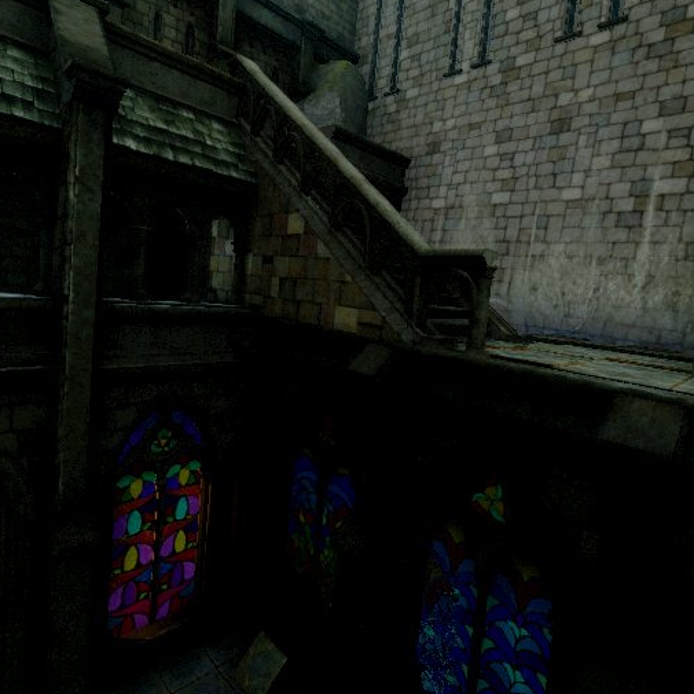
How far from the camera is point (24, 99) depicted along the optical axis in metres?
5.90

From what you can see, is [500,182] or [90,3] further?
[500,182]

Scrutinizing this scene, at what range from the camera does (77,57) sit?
232 inches

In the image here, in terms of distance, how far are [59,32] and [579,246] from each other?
10094mm

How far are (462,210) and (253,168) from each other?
5.91 m

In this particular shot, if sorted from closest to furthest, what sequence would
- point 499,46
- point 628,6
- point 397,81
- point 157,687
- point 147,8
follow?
point 157,687 → point 628,6 → point 147,8 → point 499,46 → point 397,81

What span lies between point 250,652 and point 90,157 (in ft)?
27.9

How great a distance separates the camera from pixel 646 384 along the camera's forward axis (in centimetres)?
437

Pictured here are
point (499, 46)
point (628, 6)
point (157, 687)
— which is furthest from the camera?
point (499, 46)

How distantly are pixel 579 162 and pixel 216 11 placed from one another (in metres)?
10.2

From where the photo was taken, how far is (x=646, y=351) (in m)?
7.80

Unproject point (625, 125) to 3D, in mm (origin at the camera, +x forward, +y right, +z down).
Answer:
(8992, 5986, -4771)

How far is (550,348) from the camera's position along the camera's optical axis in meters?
7.27

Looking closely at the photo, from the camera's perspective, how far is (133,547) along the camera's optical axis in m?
13.4

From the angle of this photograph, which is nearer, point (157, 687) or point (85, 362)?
point (85, 362)

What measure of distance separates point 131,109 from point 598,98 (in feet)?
31.7

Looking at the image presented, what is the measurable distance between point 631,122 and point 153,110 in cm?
958

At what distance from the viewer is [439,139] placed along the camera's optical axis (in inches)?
487

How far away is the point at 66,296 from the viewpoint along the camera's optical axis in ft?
20.1

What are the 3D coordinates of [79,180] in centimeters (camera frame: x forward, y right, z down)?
(600, -370, -233)

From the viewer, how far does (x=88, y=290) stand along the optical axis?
6.33m

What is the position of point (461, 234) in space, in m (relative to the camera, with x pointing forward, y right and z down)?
(11.62, 3.09, -3.09)
